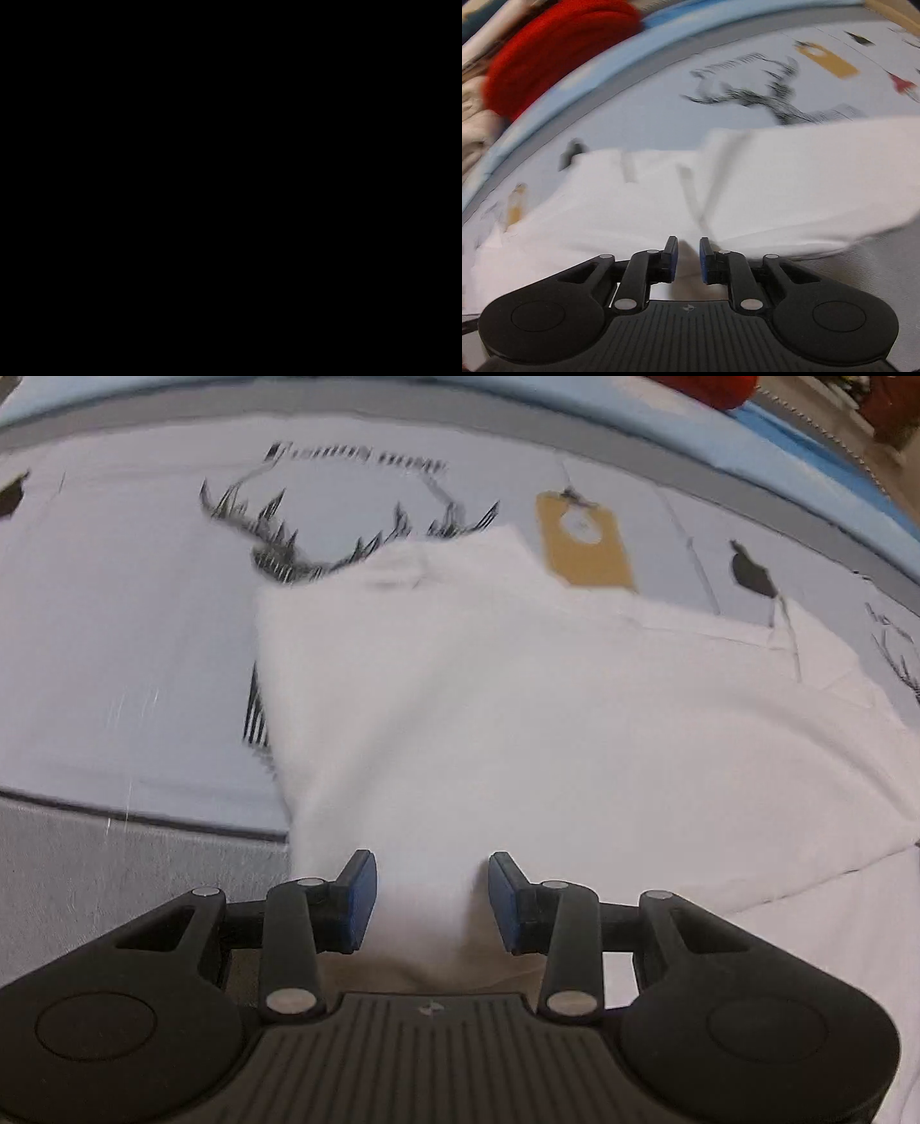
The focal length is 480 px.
- What distance is the printed grey-blue bed sheet near 94,627 from the camera at?
- around 18.4 cm
- So how much further back is pixel 499,651 than pixel 671,952, then?
- around 14.7 cm
- Find which of pixel 203,905 and pixel 386,387 lies farther from the camera.
- pixel 386,387
- In terms of distance to the camera, which is greater: pixel 526,493 or pixel 681,717?
- pixel 526,493
- Can you tell how far pixel 668,875 is from the camera?
- around 18.7 cm
- What's the spatial distance between pixel 499,651 and the printed grey-blue bed sheet near 94,627?
- around 20.7 cm
